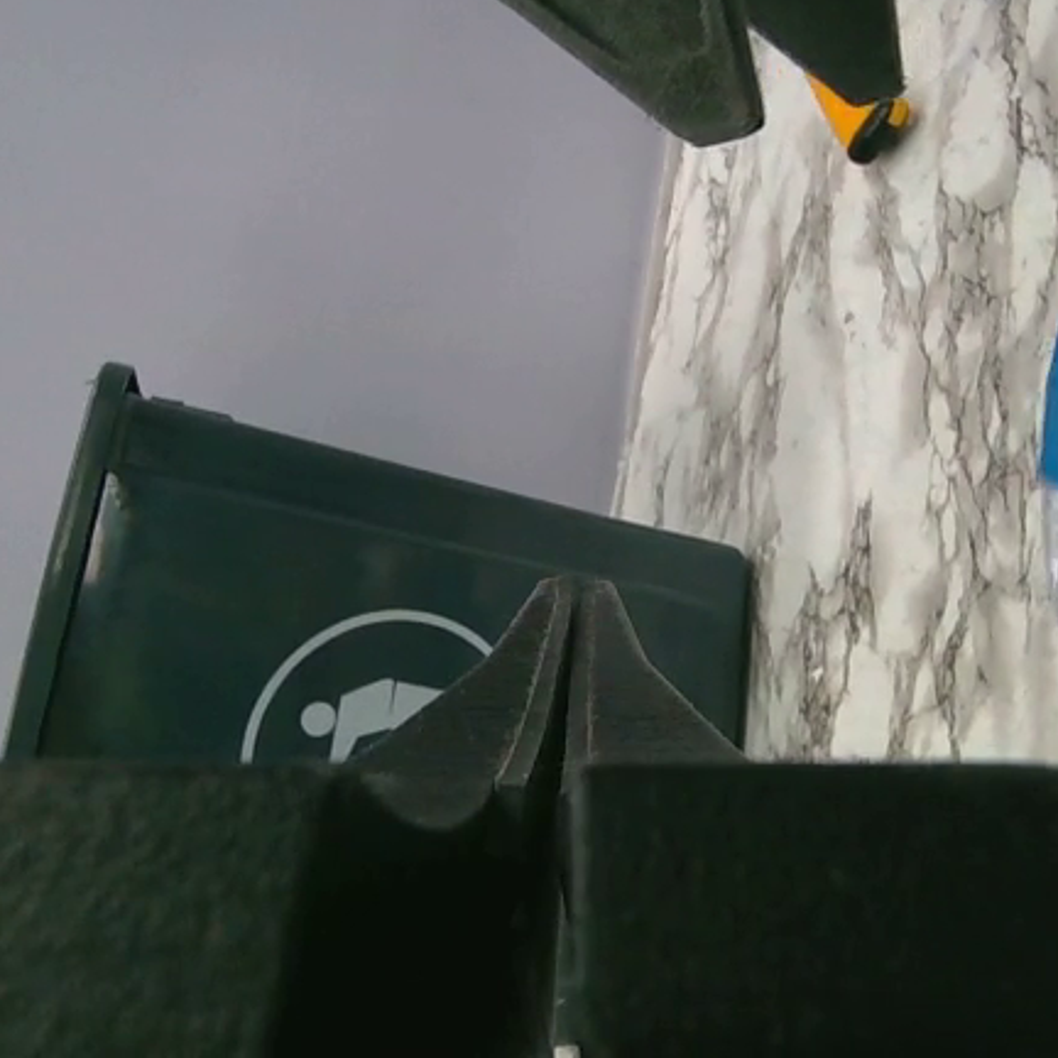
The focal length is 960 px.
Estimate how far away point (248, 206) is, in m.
0.71
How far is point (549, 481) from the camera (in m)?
0.79
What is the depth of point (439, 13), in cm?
76.4
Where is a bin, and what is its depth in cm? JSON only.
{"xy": [258, 598], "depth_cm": 42.0}
